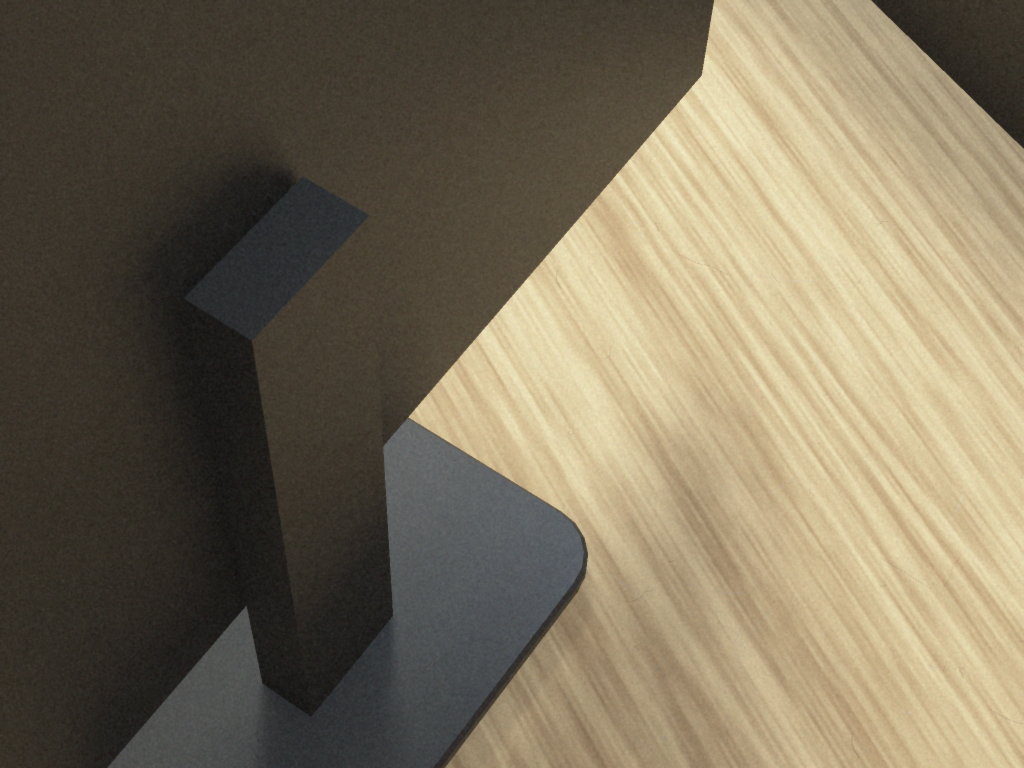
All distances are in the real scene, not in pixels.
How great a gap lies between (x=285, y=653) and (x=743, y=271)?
12.08 inches

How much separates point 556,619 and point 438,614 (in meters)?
0.05

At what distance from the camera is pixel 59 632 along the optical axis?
0.59 meters

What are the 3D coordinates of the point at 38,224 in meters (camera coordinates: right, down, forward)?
(-0.115, -0.039, 0.462)

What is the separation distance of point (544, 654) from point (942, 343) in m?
0.24

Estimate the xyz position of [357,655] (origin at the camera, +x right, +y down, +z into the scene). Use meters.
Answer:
(-0.063, 0.111, 0.773)

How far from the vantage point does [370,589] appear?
0.74 metres

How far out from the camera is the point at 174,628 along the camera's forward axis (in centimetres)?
66.5

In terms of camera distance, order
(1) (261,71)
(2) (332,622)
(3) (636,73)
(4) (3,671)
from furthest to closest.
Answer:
1. (3) (636,73)
2. (2) (332,622)
3. (4) (3,671)
4. (1) (261,71)

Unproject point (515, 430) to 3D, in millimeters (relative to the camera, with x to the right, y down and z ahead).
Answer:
(2, 21, 849)

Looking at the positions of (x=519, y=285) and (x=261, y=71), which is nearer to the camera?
(x=261, y=71)

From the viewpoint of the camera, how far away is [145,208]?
0.50 meters

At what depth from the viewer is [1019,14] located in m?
0.90

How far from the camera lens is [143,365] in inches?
21.48

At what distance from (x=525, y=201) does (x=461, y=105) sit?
0.11 m

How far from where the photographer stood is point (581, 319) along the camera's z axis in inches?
34.76

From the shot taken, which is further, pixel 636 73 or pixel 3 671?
pixel 636 73

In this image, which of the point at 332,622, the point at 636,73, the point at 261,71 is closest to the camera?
the point at 261,71

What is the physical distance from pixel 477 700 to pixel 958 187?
0.36 m

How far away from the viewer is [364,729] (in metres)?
0.76

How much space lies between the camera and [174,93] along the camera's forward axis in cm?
48.5

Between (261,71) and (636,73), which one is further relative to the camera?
(636,73)

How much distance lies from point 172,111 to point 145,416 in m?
0.11
